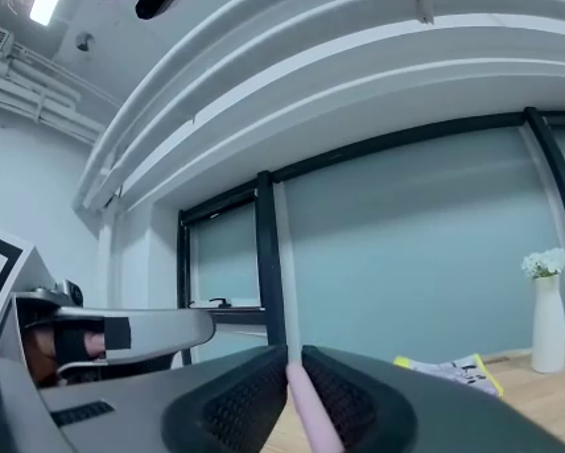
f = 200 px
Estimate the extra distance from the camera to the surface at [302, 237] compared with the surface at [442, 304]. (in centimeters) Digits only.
42.9

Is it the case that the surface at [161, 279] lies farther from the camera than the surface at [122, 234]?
No

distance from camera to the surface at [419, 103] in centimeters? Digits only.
70.6

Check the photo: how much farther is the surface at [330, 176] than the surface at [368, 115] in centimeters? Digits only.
28.2

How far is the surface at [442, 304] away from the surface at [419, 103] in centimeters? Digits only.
89.5

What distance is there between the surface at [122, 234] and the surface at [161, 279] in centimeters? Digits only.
82.4

